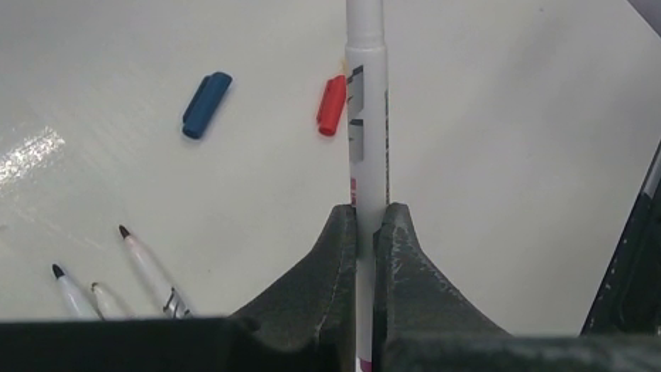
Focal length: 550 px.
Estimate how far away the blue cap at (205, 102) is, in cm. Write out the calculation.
Real size ~ 4.3 cm
Edge pixels: (186, 137), (222, 72)
Size in pixels = sqrt((222 - 186)**2 + (137 - 72)**2) = 74 px
Depth = focal length * real size / size in pixels = 550 * 4.3 / 74 = 32.0 cm
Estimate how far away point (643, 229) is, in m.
0.45
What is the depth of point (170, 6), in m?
0.33
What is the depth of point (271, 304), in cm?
8.3
